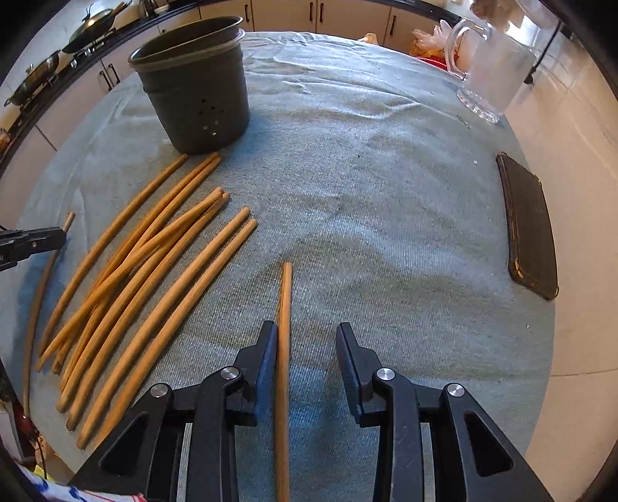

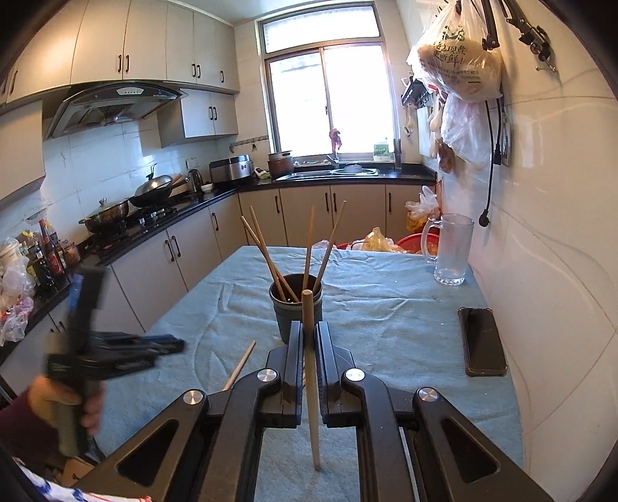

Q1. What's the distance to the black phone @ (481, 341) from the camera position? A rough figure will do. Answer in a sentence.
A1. The black phone @ (481, 341) sits about 0.31m away.

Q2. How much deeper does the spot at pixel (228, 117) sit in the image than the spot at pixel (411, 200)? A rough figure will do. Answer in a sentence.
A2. The gap is 0.43m.

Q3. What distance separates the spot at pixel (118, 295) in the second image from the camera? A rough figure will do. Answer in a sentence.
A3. The spot at pixel (118, 295) in the second image sits about 0.84m away.

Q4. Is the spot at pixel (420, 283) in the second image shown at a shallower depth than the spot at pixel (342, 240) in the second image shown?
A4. yes

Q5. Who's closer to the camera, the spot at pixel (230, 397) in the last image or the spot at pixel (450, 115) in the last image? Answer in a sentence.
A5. The spot at pixel (230, 397) in the last image is closer.

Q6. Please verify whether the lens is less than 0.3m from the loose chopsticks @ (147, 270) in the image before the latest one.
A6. yes

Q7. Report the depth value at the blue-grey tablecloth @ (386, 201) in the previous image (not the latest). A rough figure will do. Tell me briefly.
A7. Close to 0.16m.

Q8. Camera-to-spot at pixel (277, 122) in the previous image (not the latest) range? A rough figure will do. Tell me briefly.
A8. 0.18m.

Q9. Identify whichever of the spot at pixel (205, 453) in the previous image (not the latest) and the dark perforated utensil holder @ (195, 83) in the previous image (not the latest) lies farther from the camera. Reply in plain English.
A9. The dark perforated utensil holder @ (195, 83) in the previous image (not the latest).

